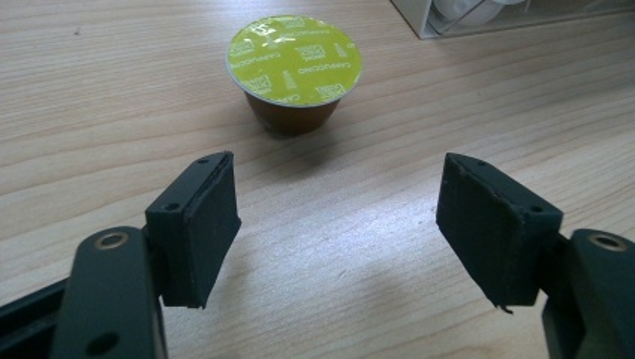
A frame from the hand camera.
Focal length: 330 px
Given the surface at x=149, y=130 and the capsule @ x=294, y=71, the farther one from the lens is the surface at x=149, y=130.
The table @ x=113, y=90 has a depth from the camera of 16 cm.
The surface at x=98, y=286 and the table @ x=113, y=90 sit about 13 cm from each other.
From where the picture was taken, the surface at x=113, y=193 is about 13 cm away.
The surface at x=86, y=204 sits 13 cm from the camera.
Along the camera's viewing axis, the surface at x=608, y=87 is 20 cm out.
